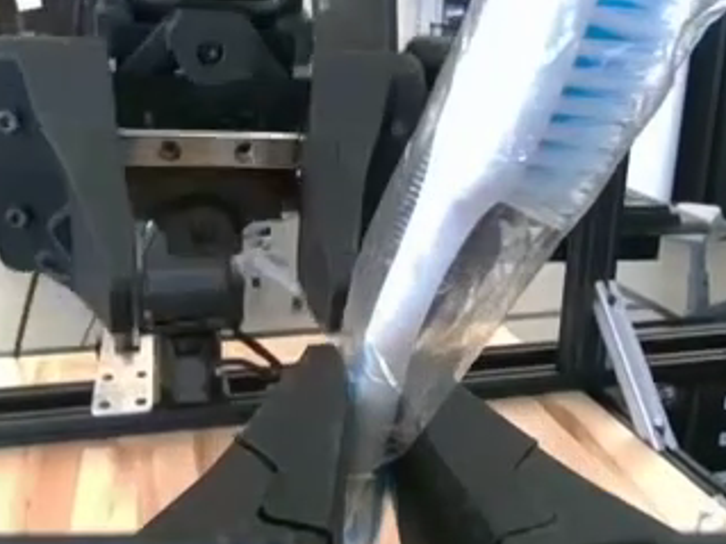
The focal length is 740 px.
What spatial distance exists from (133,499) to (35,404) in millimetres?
161

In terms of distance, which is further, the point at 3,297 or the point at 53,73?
the point at 3,297

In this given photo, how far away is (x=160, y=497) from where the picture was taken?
52.3 centimetres

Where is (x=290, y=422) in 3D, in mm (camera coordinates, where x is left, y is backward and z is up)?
(8, -81, -16)

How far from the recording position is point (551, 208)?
80 millimetres

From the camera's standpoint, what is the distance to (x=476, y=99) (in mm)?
78

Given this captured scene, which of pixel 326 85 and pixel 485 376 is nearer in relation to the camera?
pixel 326 85

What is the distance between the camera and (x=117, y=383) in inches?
25.06

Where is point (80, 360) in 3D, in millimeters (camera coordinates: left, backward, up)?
(281, -710, -88)

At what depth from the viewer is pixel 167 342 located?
608 millimetres

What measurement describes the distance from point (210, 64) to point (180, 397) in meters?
0.458

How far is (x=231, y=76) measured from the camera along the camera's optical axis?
0.195 m

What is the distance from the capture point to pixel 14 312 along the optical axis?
9.993 feet

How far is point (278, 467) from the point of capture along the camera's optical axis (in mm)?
70

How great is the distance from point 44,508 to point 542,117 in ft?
1.713

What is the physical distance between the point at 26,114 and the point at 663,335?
74.0 cm

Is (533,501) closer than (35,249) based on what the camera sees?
Yes

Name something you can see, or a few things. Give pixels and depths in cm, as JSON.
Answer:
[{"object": "wrapped toothbrush", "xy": [529, 178], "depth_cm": 7.8}]
